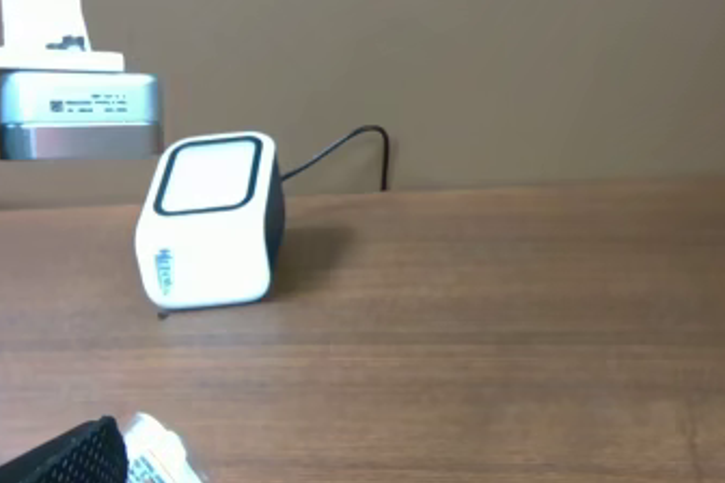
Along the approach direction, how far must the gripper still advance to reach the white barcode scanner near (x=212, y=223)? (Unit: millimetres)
351mm.
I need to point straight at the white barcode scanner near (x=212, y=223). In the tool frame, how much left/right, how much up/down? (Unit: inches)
Left: 6.7in; down: 5.5in.
